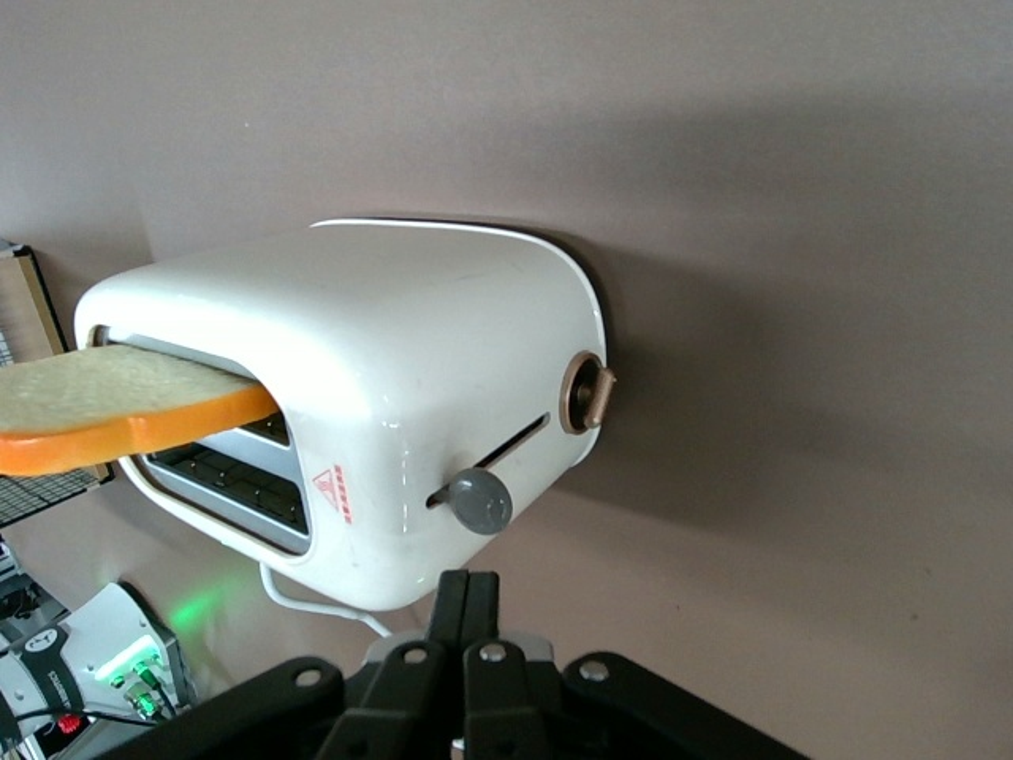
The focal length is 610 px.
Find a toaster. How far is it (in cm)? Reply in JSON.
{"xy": [396, 364], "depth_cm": 20.3}
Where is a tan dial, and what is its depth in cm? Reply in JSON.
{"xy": [591, 391], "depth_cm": 28.6}
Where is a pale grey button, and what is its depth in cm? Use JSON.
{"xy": [480, 501], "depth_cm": 20.6}
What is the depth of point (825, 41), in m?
0.23
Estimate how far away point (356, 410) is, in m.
0.20
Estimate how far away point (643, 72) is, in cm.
26.5
